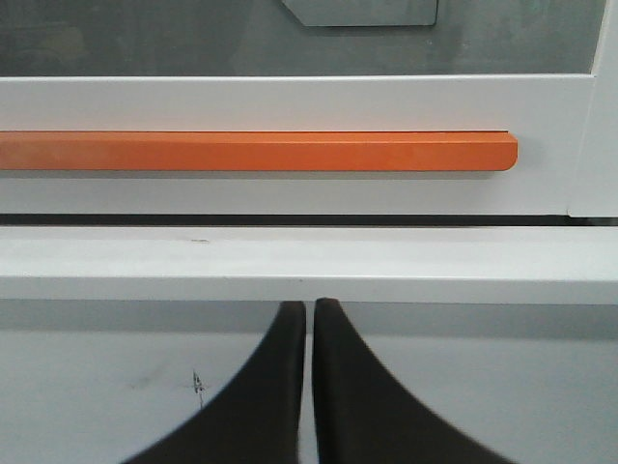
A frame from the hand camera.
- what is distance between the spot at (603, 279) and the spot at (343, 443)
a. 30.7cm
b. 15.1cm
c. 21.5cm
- a
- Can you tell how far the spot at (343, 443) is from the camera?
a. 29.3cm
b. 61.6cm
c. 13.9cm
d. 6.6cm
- d
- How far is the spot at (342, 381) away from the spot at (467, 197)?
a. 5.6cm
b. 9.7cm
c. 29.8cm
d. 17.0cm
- c
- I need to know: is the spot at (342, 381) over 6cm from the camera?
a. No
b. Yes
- b
